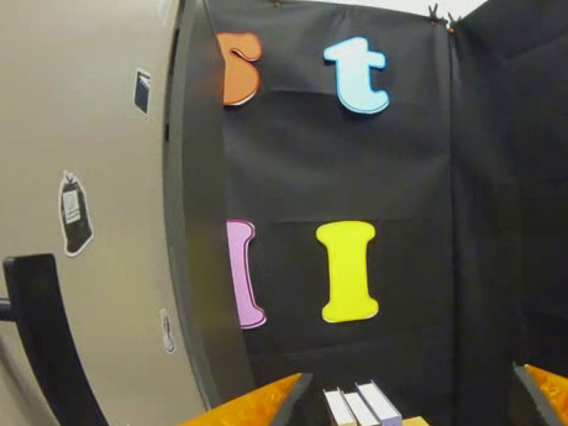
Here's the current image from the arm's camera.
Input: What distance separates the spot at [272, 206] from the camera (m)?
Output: Around 0.964 m
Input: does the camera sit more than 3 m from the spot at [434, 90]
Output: No
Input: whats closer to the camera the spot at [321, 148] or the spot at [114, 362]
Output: The spot at [114, 362]
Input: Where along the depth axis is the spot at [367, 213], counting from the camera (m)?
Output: Around 0.996 m
